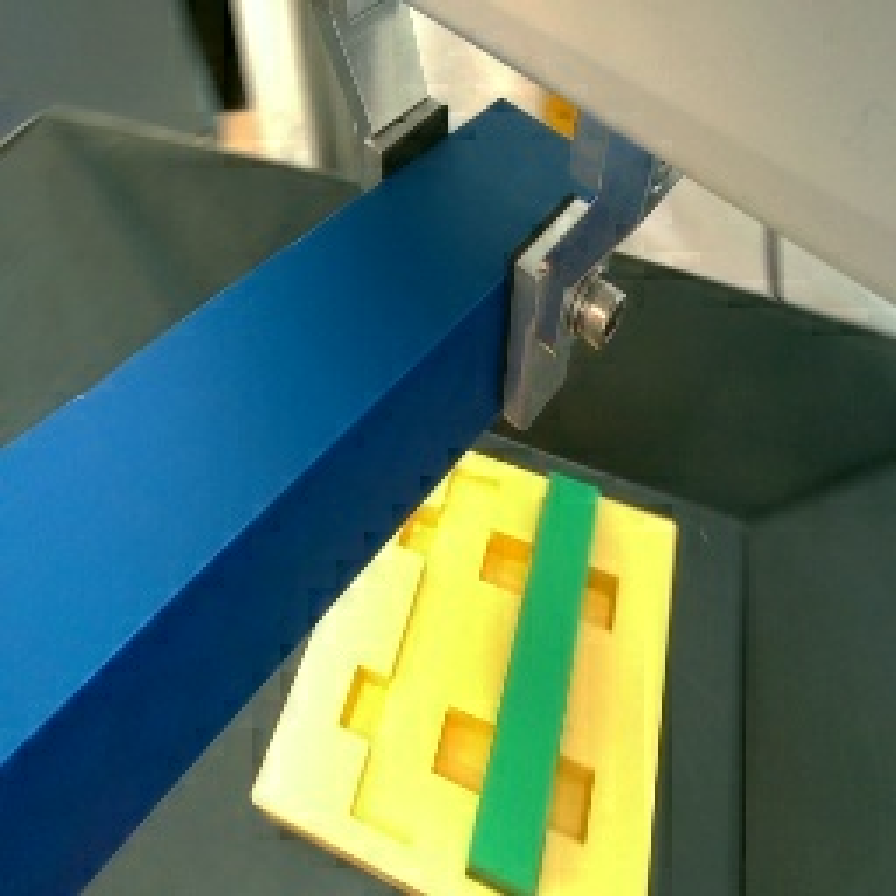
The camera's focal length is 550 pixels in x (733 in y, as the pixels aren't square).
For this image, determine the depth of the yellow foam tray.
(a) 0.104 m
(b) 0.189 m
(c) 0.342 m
(c)
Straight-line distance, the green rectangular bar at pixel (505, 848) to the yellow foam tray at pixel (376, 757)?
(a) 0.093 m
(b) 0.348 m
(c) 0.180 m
(a)
